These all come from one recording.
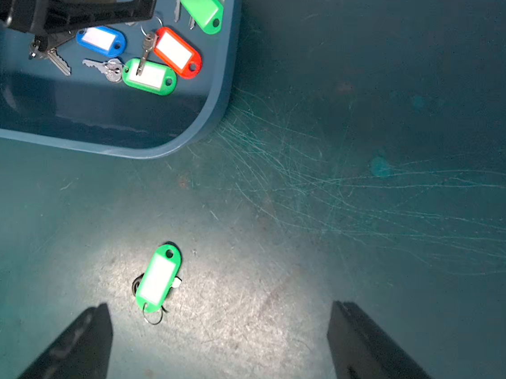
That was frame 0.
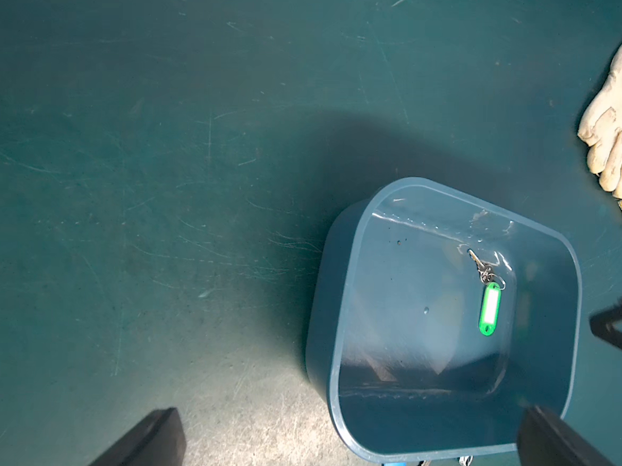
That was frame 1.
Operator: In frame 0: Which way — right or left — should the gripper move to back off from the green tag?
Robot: Right.
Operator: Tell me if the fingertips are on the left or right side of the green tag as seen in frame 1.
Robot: Left.
